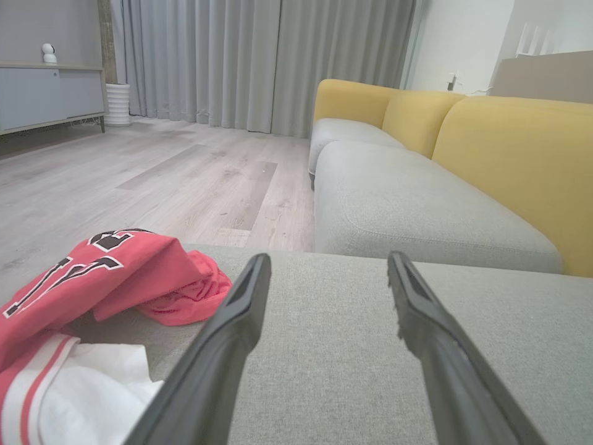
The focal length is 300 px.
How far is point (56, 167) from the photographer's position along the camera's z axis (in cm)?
175.9

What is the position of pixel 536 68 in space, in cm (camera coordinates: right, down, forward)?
(111.0, -71.8, 129.2)

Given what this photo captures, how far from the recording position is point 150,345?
10.49 inches

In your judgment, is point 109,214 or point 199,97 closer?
point 109,214

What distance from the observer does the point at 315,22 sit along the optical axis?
3.26 meters

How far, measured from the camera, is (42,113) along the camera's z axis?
2010 mm

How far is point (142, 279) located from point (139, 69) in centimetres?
394.8

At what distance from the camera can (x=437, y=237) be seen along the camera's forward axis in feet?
2.09

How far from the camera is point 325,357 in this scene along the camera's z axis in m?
0.26

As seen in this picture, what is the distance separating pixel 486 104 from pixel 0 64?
2.43 m

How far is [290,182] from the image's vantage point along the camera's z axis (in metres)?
2.00

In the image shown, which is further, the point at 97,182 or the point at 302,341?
the point at 97,182

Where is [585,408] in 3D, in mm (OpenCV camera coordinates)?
(247, 160, 219)

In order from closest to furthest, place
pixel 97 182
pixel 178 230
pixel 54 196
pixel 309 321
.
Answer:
pixel 309 321
pixel 178 230
pixel 54 196
pixel 97 182

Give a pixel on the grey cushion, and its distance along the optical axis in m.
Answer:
[549, 358], 0.268 m

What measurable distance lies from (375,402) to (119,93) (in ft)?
11.03

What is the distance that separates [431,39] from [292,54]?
4.833 feet

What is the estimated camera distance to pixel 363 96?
2674 mm
